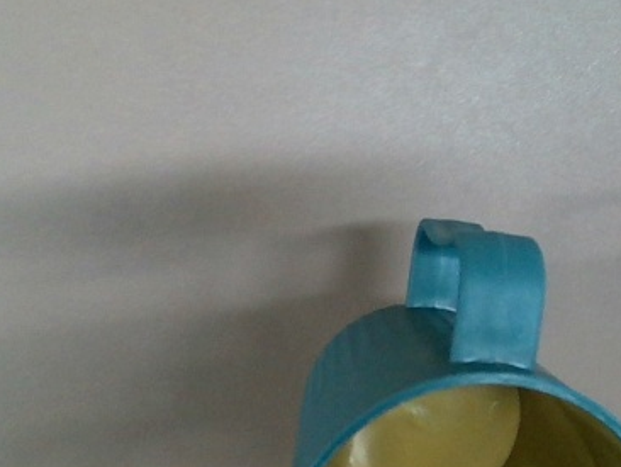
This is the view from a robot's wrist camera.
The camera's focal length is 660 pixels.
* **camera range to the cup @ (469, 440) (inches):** 8.0
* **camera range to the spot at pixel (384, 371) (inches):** 5.4
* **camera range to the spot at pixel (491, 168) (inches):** 10.1
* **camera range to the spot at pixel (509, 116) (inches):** 10.0
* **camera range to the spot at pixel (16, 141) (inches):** 10.5
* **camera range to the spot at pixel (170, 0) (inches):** 10.0
